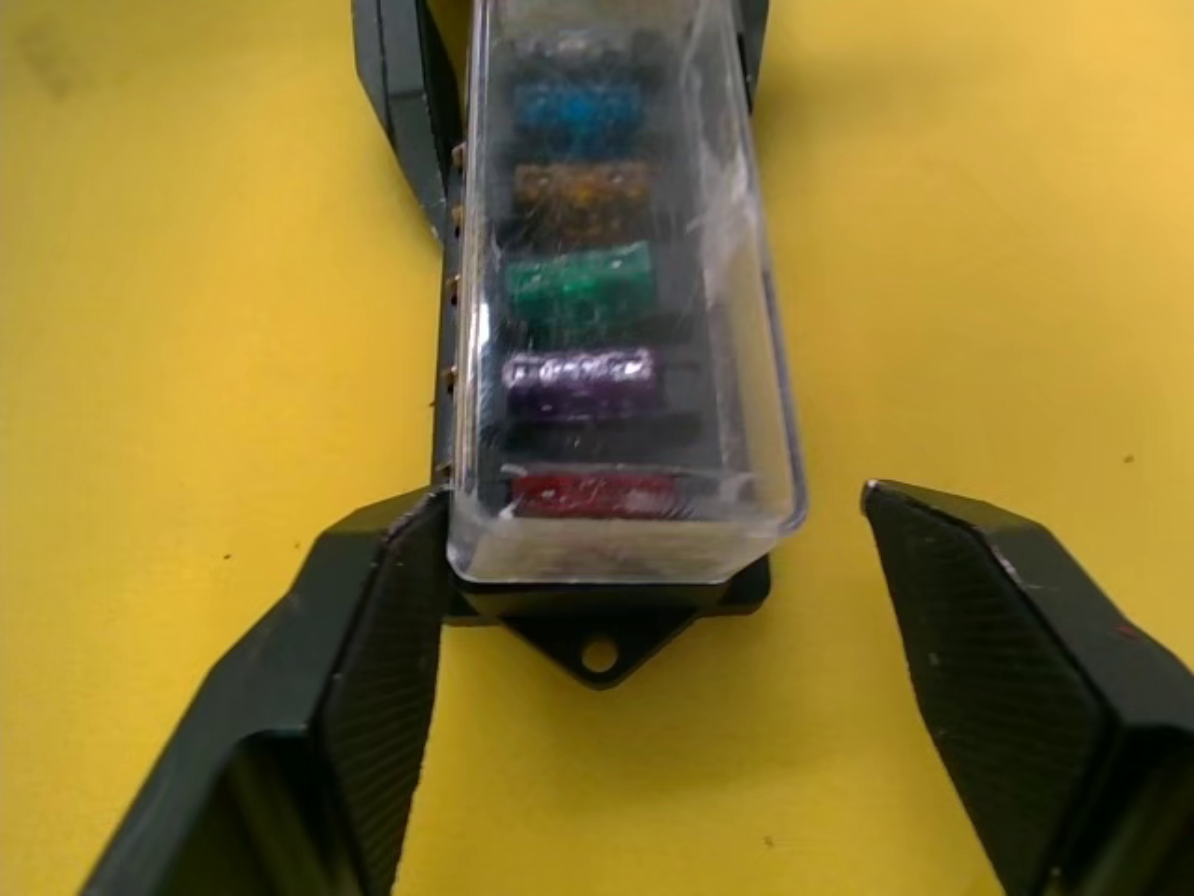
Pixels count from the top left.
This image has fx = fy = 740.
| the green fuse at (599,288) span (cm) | 1.9 |
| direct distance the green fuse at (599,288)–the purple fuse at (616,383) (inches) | 0.6 |
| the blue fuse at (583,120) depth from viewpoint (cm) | 11.3 |
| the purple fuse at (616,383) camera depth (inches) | 3.6 |
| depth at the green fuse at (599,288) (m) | 0.100 |
